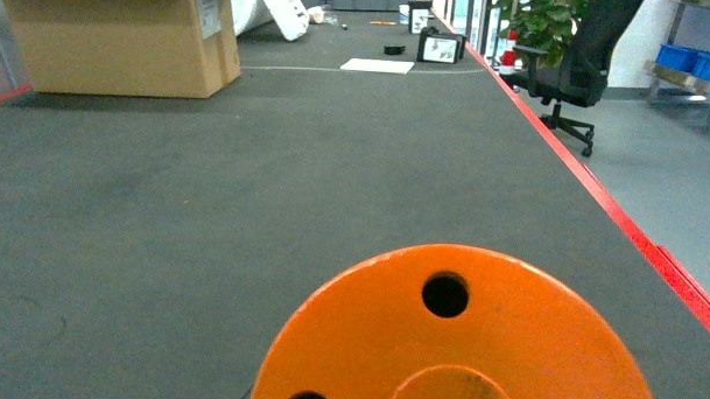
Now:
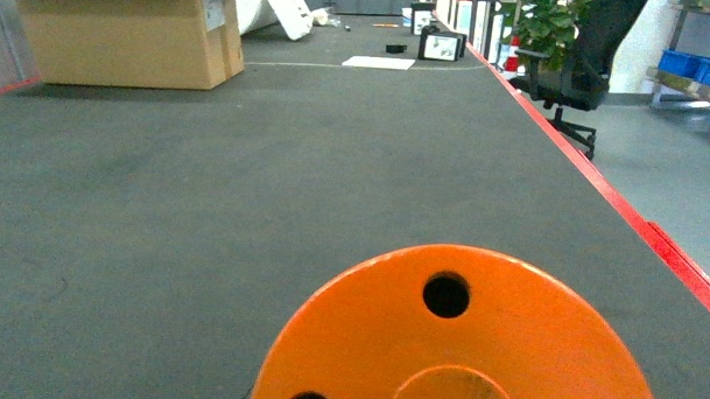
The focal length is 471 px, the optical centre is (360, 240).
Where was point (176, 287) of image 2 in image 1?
[179, 326]
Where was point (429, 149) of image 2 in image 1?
[432, 164]
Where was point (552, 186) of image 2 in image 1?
[558, 204]
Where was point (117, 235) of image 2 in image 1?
[116, 266]
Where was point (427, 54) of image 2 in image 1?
[426, 56]
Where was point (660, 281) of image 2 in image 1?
[673, 312]
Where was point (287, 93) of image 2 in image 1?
[285, 102]
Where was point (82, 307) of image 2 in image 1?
[83, 351]
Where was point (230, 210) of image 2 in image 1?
[232, 236]
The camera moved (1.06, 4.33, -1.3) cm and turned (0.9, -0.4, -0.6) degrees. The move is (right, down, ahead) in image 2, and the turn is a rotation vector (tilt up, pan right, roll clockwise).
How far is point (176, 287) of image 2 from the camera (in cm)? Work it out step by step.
In image 1: (179, 326)
Lens distortion: small
Without the rotation = (179, 326) rotated by (-0.9, 0.4, 0.6) degrees = (181, 332)
Shift in y = 332 − 287 = 45 px
Pixels from centre = 332 − 240 = 92 px
Depth = (focal length × move down − pixels from centre × move ahead) / shift = (471 × 4.33 − 92 × (-1.3)) / 45 = (2039.43 − (-119.6)) / 45 = 2159.03 / 45 = 48.0 cm
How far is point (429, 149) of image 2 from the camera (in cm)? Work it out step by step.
In image 1: (432, 164)
Lens distortion: small
Without the rotation = (432, 164) rotated by (-0.9, 0.4, 0.6) degrees = (436, 172)
Shift in y = 172 − 149 = 23 px
Pixels from centre = 172 − 240 = -68 px
Depth = (focal length × move down − pixels from centre × move ahead) / shift = (471 × 4.33 − (-68) × (-1.3)) / 23 = (2039.43 − 88.4) / 23 = 1951.03 / 23 = 84.8 cm
